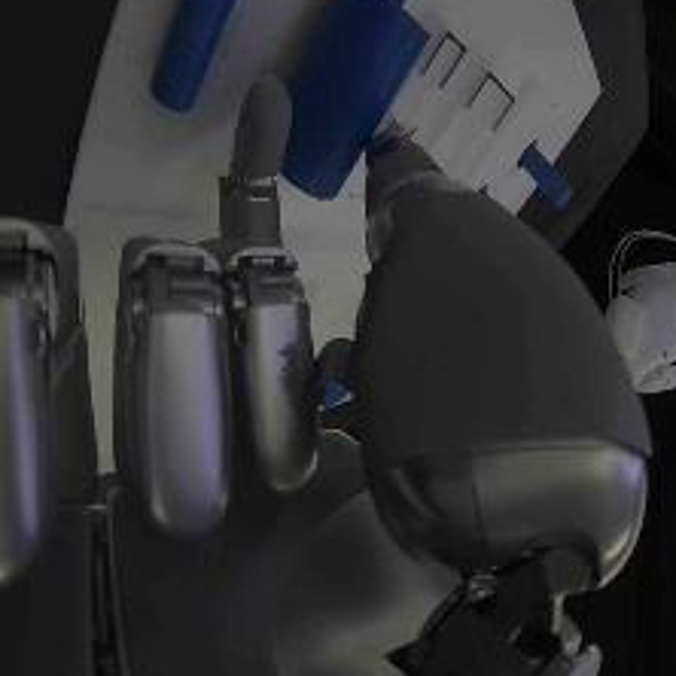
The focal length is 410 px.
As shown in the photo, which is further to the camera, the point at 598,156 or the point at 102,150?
the point at 598,156

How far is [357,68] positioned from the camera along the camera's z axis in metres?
0.114

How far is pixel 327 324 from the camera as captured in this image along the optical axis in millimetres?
275

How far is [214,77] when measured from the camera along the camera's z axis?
0.383 ft

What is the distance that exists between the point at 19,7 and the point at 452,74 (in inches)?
6.59

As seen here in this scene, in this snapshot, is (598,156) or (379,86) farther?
(598,156)

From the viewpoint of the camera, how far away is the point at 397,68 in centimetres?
11.8

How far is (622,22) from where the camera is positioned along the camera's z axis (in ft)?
0.859

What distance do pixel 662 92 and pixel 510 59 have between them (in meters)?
1.391

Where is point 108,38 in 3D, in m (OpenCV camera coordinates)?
(-0.066, -0.064, 0.090)

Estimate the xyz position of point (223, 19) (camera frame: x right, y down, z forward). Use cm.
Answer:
(-3.1, -6.7, 9.1)

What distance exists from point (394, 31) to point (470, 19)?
3.18 inches

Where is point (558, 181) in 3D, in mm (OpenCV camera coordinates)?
(161, -83, 264)

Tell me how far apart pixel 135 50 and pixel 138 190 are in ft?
0.149

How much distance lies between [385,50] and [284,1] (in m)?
0.036

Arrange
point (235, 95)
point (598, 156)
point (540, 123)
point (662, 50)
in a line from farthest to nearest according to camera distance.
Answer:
point (662, 50) > point (598, 156) > point (540, 123) > point (235, 95)

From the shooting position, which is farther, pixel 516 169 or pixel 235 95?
pixel 516 169

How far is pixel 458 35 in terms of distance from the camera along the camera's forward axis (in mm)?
163

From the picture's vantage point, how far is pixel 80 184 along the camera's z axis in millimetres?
117

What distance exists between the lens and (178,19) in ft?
0.293

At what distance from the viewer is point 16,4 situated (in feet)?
0.231

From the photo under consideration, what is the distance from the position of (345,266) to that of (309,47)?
0.130 m

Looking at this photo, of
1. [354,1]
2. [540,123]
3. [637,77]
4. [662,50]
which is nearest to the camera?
[354,1]
